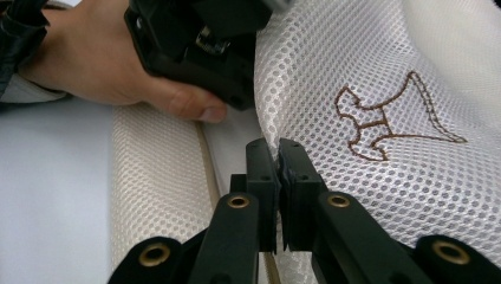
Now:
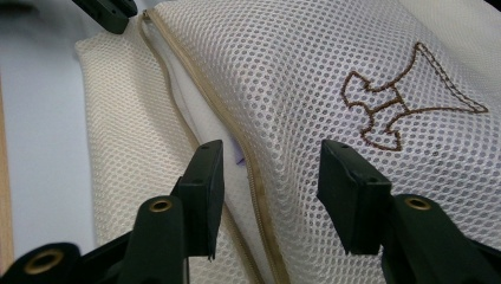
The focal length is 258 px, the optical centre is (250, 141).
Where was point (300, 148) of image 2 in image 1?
hidden
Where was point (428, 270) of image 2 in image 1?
on the gripper
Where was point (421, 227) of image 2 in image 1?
on the gripper
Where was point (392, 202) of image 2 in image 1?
on the gripper
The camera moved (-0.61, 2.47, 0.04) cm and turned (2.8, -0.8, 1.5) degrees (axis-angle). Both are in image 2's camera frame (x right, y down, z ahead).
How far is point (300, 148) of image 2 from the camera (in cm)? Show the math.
Match in image 1: hidden, so can't triangulate
Depth by eye ~ 15.9 cm
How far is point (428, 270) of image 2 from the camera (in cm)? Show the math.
Match in image 1: it moves with the camera, so can't triangulate
Depth by eye ~ 5.0 cm
